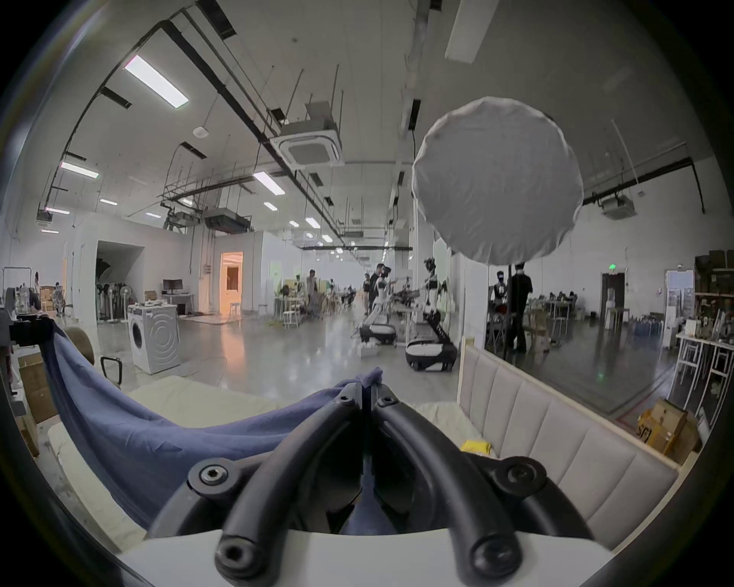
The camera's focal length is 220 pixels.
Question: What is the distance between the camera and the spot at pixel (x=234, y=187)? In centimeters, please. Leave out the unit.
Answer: 611.6

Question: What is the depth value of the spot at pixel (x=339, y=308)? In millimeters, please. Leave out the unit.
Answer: 7079

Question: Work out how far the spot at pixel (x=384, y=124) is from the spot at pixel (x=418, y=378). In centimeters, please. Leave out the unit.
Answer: 555.9

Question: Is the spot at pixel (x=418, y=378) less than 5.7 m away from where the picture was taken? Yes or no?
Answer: yes

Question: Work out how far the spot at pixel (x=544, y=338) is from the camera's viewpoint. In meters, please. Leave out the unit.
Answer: 3.257

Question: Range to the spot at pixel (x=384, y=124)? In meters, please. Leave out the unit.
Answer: 4.304

